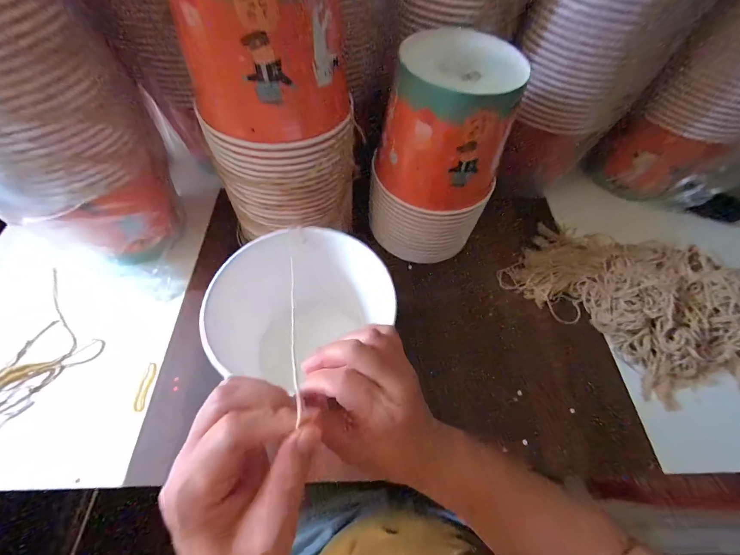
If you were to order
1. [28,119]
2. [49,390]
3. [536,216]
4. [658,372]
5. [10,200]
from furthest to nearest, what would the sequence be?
[536,216]
[658,372]
[49,390]
[10,200]
[28,119]

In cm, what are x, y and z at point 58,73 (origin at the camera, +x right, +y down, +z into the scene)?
(-26.6, -17.4, 26.9)

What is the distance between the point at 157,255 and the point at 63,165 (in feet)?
0.43

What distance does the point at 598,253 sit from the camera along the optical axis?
461 mm

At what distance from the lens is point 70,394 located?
35.4 centimetres

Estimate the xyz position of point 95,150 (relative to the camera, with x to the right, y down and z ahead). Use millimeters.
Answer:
(-270, -125, 310)

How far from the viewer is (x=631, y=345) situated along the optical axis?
1.323 ft

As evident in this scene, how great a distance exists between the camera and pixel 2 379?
35.5 cm

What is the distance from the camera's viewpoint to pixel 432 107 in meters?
0.31

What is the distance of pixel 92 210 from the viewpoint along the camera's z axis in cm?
33.7

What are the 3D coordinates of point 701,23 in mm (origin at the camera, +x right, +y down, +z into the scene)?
(406, -311, 387)

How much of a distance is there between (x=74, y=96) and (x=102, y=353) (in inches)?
10.99

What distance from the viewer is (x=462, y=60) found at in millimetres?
320

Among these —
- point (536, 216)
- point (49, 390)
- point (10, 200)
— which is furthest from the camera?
point (536, 216)

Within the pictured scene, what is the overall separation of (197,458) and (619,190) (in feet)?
2.39

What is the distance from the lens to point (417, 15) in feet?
1.21

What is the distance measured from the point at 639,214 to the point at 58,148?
832 mm

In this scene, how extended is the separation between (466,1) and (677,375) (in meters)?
0.52

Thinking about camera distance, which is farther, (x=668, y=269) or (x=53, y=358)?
(x=668, y=269)

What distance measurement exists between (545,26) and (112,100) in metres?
0.48

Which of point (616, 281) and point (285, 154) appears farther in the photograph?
point (616, 281)

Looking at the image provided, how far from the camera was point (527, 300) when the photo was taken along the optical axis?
454 millimetres

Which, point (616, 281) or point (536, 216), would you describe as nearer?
point (616, 281)
